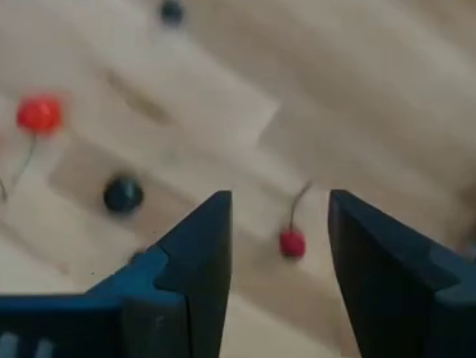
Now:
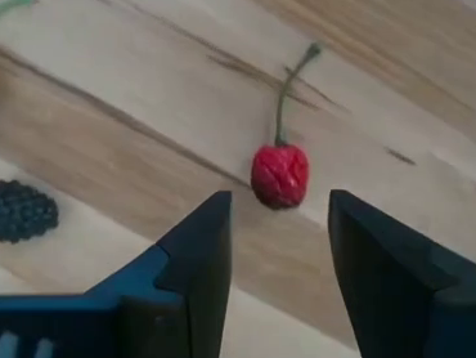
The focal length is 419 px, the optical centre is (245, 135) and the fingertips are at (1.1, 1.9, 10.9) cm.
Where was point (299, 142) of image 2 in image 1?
[300, 227]
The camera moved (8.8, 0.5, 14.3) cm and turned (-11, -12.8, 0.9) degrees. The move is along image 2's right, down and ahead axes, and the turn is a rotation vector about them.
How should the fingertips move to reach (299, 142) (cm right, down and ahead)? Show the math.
Match in image 1: (300, 227)
Lens distortion: small
With the camera's turn undone = (300, 227) rotated by (11, 12.8, -0.9) degrees = (398, 146)
Shift in x = 398 - 299 = 99 px
Pixels from centre = 398 - 245 = 153 px
Depth = (focal length · move right - pixels from centre · move ahead) / shift = (419 · 8.8 - 153 · 14.3) / 99 = (3687.2 - 2187.9) / 99 = 1499.3 / 99 = 15.1 cm
Right of the camera = (x - centre x) · depth / focal length = (299 - 245) · 15.1 / 419 = 1.9 cm
Down from the camera = (y - centre y) · depth / focal length = (142 - 135) · 15.1 / 419 = 0.3 cm
Offset = (right, down, depth) - fingertips = (1.9, 0.3, 15.1) - (1.1, 1.9, 10.9) = (0.8, -1.6, 4.2) cm
Would the fingertips close on that exact spot? no
